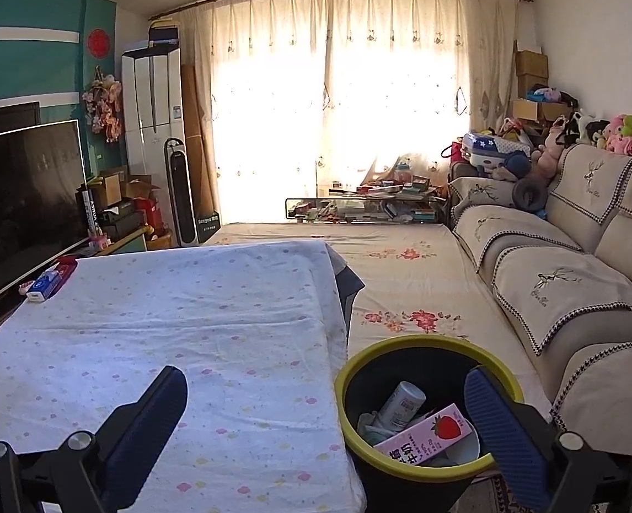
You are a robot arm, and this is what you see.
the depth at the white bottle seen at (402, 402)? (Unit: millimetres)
432 millimetres.
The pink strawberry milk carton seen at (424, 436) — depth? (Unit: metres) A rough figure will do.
0.35 metres.
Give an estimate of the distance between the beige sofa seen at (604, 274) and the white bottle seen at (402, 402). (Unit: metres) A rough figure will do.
1.12 metres.
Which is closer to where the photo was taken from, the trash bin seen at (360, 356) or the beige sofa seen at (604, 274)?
The trash bin.
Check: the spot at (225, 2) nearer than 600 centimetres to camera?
Yes.
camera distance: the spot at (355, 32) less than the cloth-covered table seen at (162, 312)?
No.
